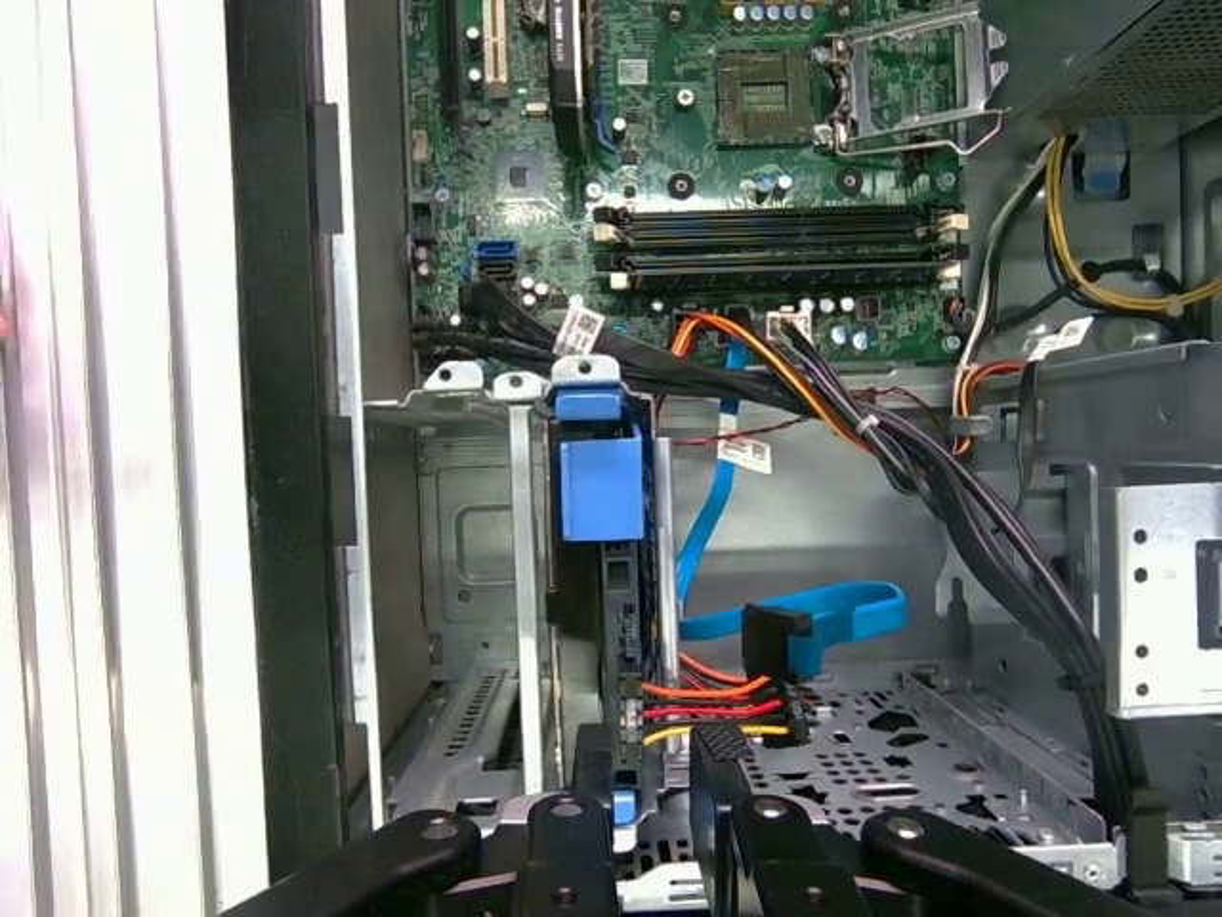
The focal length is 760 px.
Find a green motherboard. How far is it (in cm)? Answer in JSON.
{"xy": [726, 134], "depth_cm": 33.4}
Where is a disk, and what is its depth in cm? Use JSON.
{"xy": [615, 633], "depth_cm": 20.4}
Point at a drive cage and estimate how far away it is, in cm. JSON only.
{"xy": [524, 574], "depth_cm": 20.1}
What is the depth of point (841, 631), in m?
0.172
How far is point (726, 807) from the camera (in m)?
0.120
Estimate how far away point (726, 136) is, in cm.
33.4
